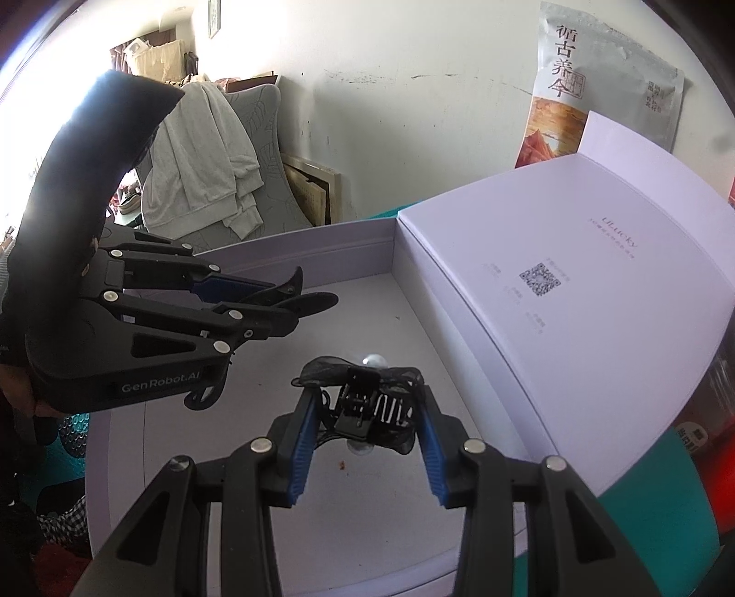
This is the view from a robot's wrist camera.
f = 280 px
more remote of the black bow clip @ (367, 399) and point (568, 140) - Point (568, 140)
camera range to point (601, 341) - 3.9 in
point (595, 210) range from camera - 5.7 in
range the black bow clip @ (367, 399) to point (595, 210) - 8.1 in
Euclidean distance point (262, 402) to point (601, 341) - 7.6 in
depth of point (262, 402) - 6.2 in
